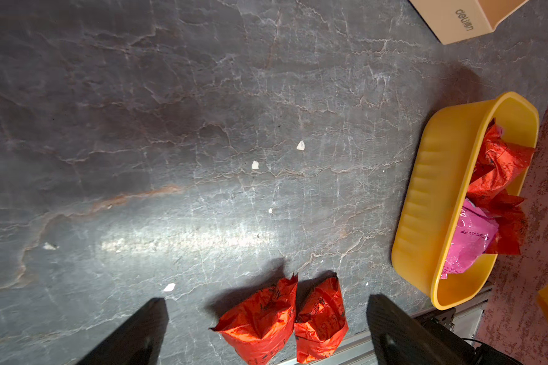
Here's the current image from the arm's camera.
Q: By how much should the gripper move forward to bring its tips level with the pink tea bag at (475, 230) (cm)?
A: About 12.1cm.
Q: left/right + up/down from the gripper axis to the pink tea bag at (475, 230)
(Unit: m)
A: You'd move 0.226m right and 0.055m down.
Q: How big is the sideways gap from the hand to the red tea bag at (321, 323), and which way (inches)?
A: I'd say 2.1in right.
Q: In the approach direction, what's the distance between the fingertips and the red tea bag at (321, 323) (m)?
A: 0.067m along the approach axis.
